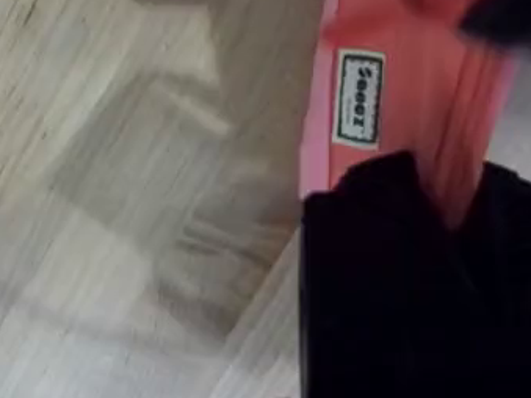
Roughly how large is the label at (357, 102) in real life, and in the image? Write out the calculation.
True size ≈ 3.4 cm
Endpoints: (355, 147), (361, 49)
Apparent size = √((361 − 355)² + (147 − 49)²) = 98 px
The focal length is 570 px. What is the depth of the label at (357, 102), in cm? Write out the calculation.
Depth = focal length × true size ÷ apparent size = 570 × 3.4 ÷ 98 = 19.8 cm
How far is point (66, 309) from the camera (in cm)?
25.5
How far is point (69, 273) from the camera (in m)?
0.25
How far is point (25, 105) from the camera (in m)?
0.24
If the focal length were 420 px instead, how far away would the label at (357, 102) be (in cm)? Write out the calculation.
Depth = focal length × true size ÷ apparent size = 420 × 3.4 ÷ 98 = 14.6 cm
